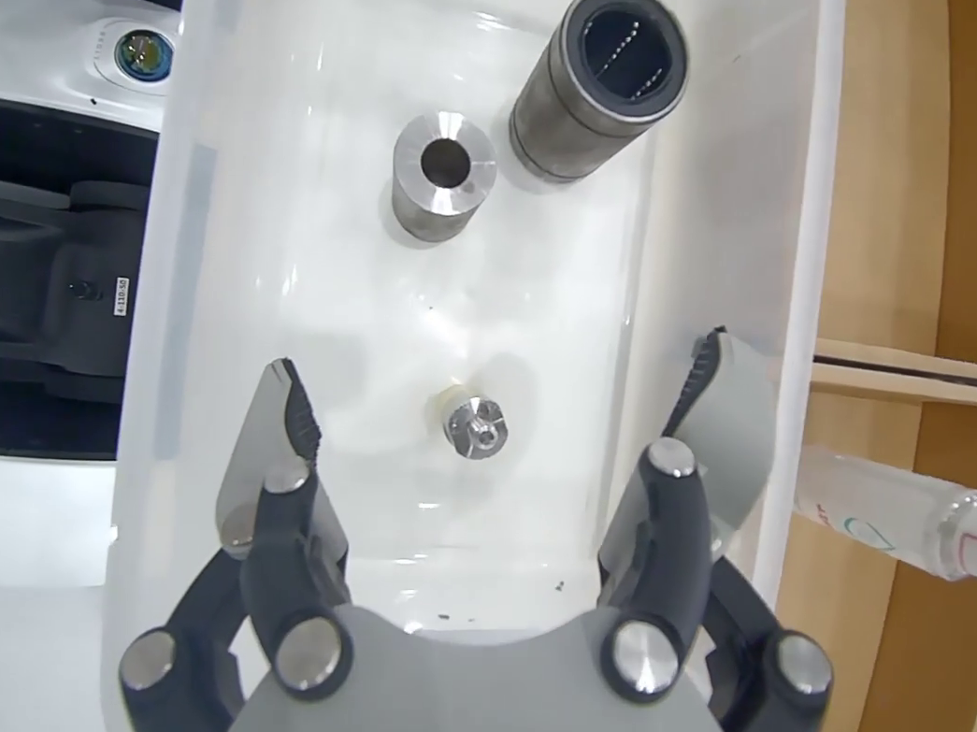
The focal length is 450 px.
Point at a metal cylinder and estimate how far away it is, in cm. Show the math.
Location: (613, 99)
Endpoints: (541, 54), (655, 122)
Apparent size = √((655 − 541)² + (122 − 54)²) = 133 px
Actual size ≈ 4.9 cm
Depth = focal length × actual size / apparent size = 450 × 4.9 / 133 = 16.6 cm
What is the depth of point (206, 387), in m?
0.193
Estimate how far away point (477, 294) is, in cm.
21.8
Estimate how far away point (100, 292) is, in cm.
44.4
